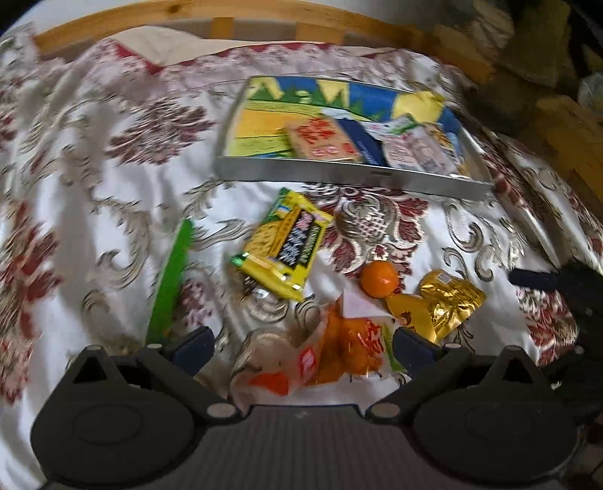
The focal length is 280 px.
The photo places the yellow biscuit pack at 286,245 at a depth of 219mm.
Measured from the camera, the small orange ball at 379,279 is 242mm away.
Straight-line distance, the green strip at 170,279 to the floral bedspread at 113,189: 166mm.
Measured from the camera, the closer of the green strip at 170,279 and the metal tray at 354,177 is the green strip.
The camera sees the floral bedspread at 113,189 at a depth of 260mm.
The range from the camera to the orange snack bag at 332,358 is 187mm.
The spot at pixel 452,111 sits 422mm from the camera.
